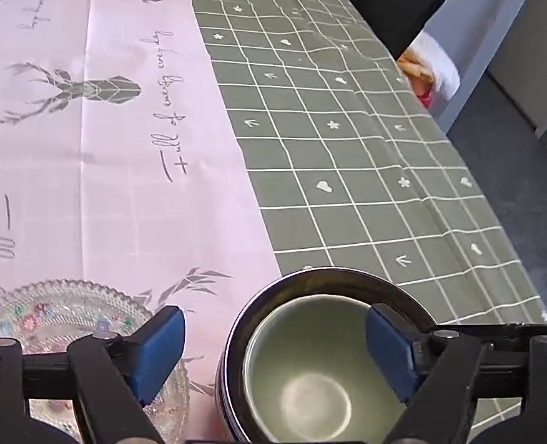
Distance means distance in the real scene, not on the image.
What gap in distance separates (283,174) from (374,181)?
0.332ft

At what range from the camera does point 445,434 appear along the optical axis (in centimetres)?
6.4

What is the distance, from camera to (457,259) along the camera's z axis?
17.32 inches

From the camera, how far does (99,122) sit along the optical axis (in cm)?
42.8

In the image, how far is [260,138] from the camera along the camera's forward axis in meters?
0.475

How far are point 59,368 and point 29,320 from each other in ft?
0.706

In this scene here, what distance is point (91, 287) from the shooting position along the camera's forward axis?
0.291 m

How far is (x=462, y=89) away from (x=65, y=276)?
63.78 inches

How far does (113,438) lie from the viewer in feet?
0.209

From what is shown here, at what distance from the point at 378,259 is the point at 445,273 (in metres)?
0.072

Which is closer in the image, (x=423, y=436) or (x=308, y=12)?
(x=423, y=436)

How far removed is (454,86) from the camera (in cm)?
113.0

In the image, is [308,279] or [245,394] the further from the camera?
[308,279]

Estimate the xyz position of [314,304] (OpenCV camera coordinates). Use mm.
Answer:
(22, 45, 251)

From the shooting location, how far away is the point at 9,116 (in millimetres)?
401

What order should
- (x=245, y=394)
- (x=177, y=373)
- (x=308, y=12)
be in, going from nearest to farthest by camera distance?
(x=245, y=394)
(x=177, y=373)
(x=308, y=12)

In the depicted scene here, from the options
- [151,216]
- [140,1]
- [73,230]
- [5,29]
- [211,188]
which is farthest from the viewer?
[140,1]

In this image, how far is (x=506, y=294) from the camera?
1.398 ft

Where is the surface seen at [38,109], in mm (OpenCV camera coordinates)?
(-238, -112, 419)

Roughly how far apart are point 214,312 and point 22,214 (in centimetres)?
17.5

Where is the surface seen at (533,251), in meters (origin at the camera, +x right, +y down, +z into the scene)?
(1.041, 0.127, 1.661)

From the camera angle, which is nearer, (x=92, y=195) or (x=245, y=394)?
(x=245, y=394)

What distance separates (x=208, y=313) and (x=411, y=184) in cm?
27.6
